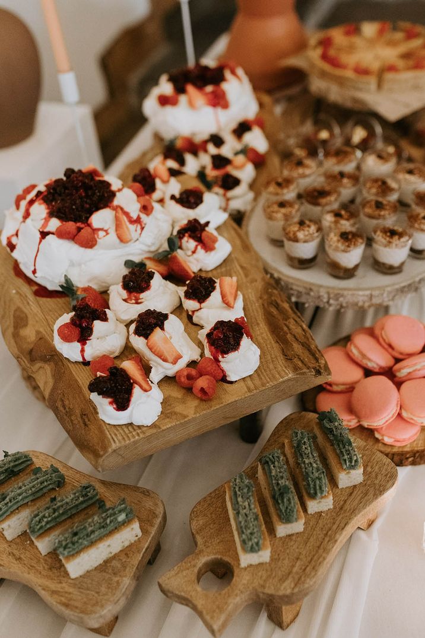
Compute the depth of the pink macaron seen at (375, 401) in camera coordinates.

0.88 m

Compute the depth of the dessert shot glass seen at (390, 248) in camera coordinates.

0.94 m

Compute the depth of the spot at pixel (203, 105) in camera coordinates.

1.18 m

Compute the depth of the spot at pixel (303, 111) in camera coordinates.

1.34 m

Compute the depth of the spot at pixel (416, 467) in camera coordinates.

0.89 m

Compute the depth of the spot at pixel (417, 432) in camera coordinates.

0.88 m

